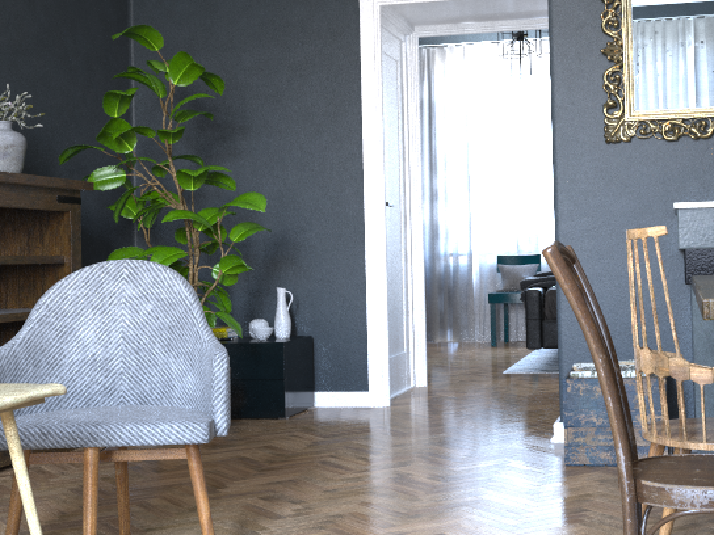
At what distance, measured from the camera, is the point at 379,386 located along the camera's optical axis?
20.6 ft

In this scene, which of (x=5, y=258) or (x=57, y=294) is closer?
(x=57, y=294)

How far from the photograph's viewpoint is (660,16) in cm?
476

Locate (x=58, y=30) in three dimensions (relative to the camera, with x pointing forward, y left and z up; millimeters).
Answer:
(5926, 1496, 1193)

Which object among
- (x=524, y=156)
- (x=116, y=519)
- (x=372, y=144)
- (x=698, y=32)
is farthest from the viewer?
(x=524, y=156)

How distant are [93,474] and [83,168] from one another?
11.4ft

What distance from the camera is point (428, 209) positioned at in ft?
35.7

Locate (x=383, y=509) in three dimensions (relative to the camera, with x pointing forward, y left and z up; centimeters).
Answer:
(372, -9, -76)

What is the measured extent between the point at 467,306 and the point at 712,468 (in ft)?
28.6

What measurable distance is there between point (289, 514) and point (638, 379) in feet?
4.68

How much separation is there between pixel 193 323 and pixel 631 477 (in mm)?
1524

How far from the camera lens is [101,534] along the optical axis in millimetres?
3540

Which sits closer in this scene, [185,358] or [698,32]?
[185,358]

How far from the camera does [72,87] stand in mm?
6056

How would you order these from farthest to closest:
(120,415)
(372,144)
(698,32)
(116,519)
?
(372,144), (698,32), (116,519), (120,415)

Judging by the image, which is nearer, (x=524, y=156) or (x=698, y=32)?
(x=698, y=32)

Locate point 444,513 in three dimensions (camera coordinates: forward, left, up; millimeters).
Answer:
(3626, -272, -761)

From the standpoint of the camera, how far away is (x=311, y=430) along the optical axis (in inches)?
216

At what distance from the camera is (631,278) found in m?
2.68

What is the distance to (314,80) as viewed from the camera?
6391mm

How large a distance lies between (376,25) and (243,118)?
0.91 meters

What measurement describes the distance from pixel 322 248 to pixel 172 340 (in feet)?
10.4

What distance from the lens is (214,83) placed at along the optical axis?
5609mm
